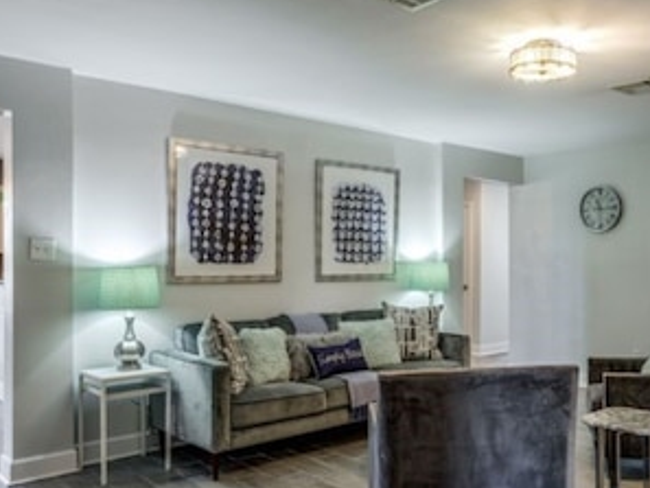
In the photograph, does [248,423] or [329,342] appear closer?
[248,423]

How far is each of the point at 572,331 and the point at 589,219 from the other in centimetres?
112

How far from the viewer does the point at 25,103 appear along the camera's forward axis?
4.04 m

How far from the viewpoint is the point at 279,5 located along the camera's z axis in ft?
9.69

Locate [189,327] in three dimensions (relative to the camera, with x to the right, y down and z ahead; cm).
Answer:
(-86, 55, 456)

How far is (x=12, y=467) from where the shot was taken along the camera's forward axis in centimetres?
395

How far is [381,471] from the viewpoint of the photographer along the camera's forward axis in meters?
2.30

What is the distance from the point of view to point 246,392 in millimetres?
4081

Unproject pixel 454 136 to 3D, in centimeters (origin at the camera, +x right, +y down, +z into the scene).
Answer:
(118, -97, 584)

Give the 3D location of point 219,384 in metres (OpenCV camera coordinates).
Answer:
(-0.56, 0.79, 3.86)

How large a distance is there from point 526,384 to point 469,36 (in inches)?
70.7

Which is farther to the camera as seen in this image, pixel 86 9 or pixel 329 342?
pixel 329 342

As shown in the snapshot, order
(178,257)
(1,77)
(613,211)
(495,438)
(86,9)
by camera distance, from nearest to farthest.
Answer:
(495,438) < (86,9) < (1,77) < (178,257) < (613,211)

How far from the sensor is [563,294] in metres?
6.32

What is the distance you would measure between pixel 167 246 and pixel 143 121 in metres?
0.83

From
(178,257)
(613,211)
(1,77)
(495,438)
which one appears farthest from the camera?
(613,211)

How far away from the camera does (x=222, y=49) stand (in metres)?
3.64

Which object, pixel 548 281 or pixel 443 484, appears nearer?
pixel 443 484

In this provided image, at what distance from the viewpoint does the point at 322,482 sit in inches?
147

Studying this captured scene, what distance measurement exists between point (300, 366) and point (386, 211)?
1.78 m

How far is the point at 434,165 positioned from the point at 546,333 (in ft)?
6.79

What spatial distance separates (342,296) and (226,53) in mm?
2397

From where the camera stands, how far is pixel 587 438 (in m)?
4.22
